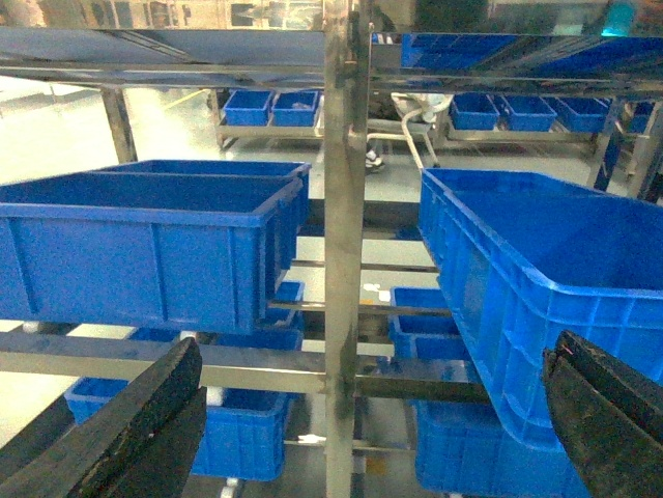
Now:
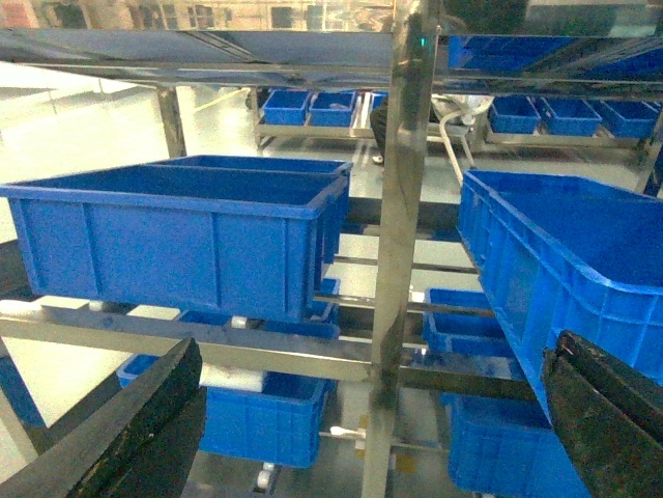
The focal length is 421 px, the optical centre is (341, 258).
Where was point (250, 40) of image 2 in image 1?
[180, 40]
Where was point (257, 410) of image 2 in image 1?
[217, 425]
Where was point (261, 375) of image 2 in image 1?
[220, 387]
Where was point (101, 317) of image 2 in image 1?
[37, 340]
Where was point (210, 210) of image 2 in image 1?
[150, 220]
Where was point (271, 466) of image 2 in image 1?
[235, 481]
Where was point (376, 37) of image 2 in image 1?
[310, 37]
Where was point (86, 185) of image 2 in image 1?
[16, 197]
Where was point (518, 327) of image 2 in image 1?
[474, 329]
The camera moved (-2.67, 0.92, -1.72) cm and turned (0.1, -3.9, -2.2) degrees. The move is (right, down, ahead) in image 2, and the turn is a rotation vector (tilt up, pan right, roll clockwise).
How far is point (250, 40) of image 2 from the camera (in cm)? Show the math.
Same point in image 1: (180, 40)
Lens distortion: small
Without the rotation = (180, 40) rotated by (-0.1, 3.9, 2.2) degrees = (220, 40)
Parallax in x = 220 - 250 = -30 px
Pixels from centre = 220 - 341 = -121 px
Depth = (focal length * move right - pixels from centre * move ahead) / parallax = (421 * (-2.67) - (-121) * (-1.72)) / (-30) = (-1124.07 - 208.12) / (-30) = -1332.19 / (-30) = 44.4 cm
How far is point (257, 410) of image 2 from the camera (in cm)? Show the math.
Same point in image 1: (217, 425)
Lens distortion: small
Without the rotation = (217, 425) rotated by (-0.1, 3.9, 2.2) degrees = (241, 419)
Parallax in x = 241 - 257 = -16 px
Pixels from centre = 241 - 341 = -100 px
Depth = (focal length * move right - pixels from centre * move ahead) / parallax = (421 * (-2.67) - (-100) * (-1.72)) / (-16) = (-1124.07 - 172) / (-16) = -1296.07 / (-16) = 81.0 cm
